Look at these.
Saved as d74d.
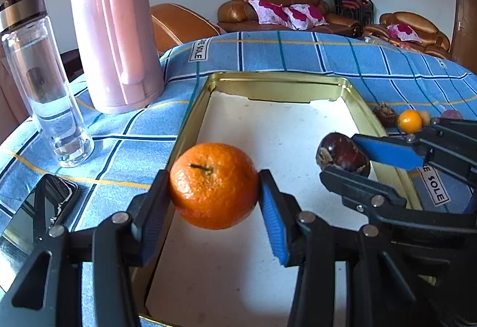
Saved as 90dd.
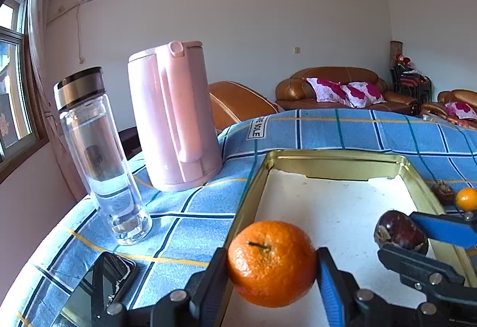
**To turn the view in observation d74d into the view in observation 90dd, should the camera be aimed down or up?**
Up.

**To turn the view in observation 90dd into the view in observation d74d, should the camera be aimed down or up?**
Down.

